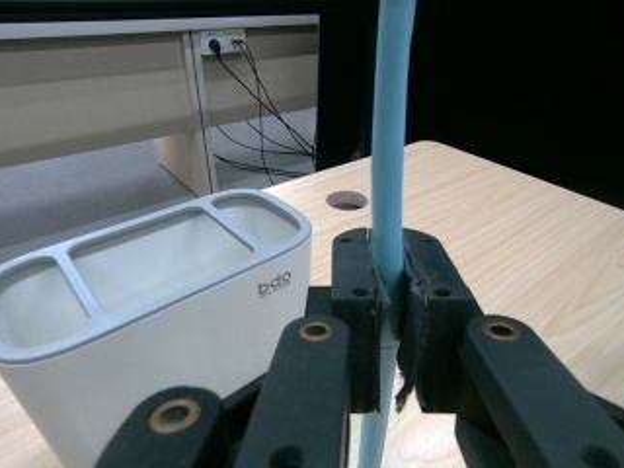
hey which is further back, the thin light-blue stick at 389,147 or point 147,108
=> Point 147,108
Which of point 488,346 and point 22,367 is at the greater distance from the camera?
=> Point 22,367
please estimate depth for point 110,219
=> About 1790 mm
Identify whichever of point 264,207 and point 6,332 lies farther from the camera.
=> Point 264,207
